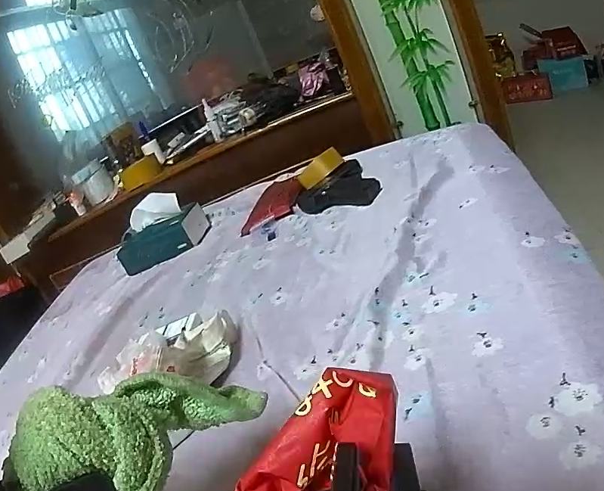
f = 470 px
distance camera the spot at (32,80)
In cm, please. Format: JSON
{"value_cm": 126.1}
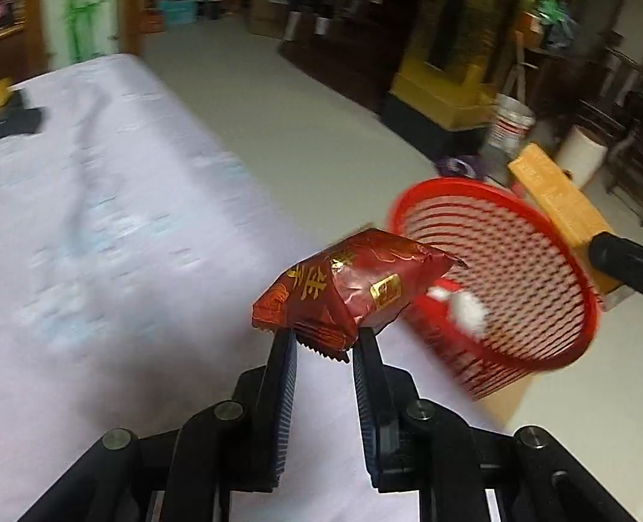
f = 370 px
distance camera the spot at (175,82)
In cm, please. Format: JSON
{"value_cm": 216.4}
